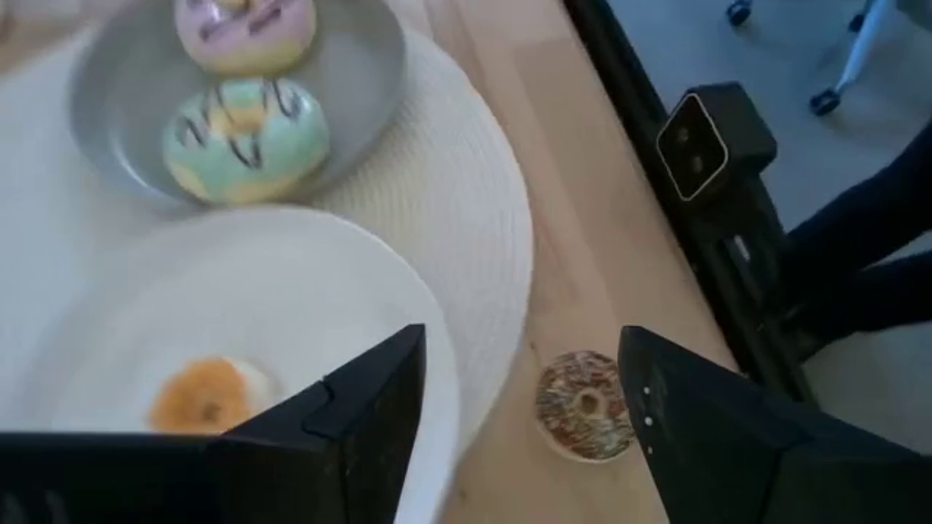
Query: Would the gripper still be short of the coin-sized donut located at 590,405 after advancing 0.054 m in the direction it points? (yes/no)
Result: Yes.
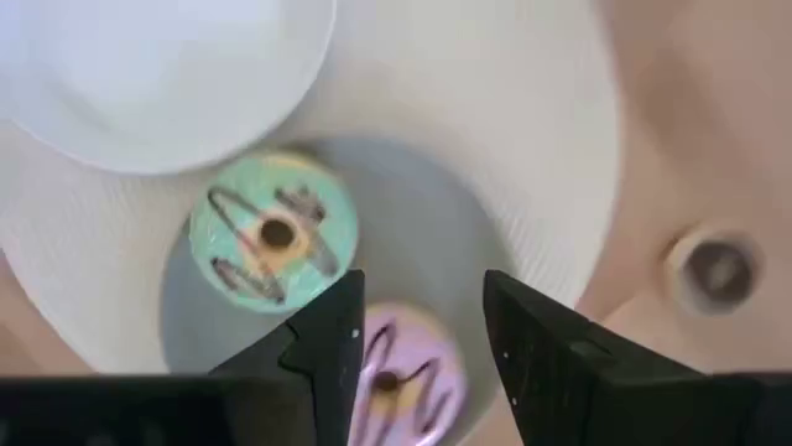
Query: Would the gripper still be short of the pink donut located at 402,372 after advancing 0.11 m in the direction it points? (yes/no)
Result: No.
